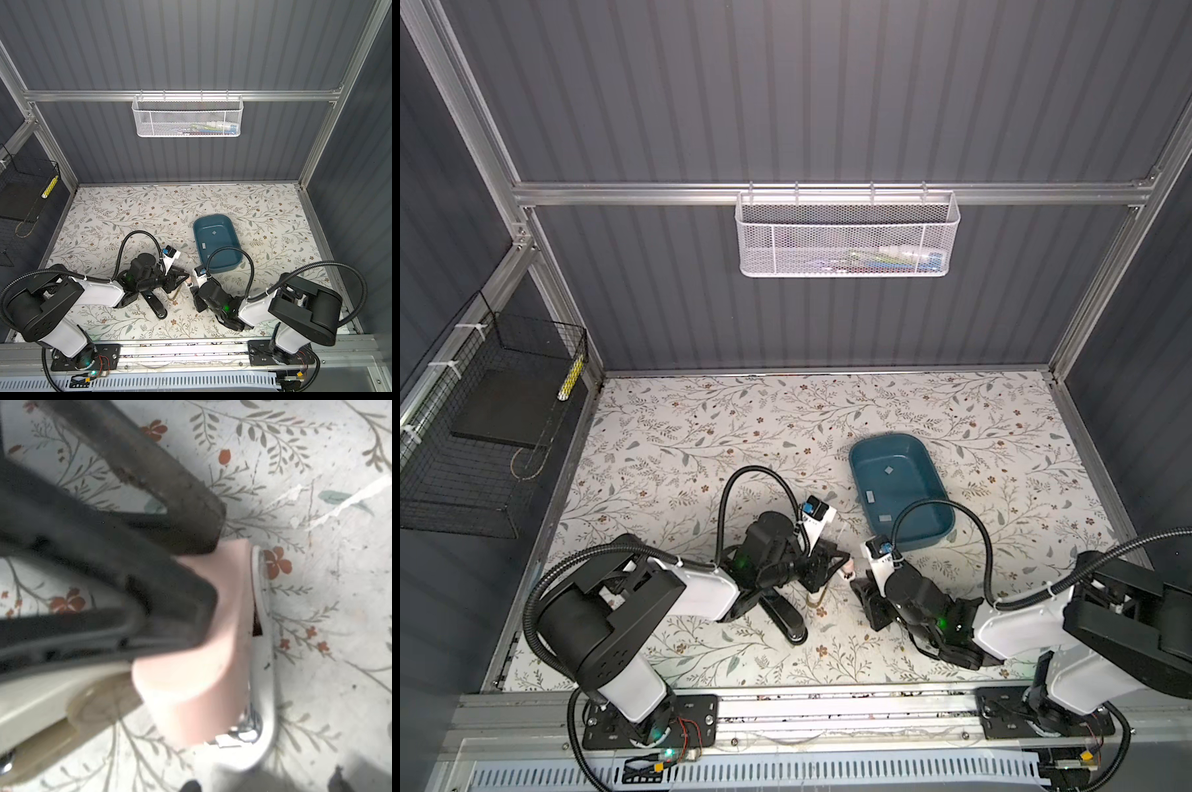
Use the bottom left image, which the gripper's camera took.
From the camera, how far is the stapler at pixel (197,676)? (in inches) Roughly 2.7in
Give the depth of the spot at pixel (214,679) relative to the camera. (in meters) Roughly 0.067m
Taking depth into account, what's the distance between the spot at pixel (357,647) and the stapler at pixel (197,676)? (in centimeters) Roughly 6.6cm
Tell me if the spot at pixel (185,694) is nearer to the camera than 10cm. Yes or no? Yes
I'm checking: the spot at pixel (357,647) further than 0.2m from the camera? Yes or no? No
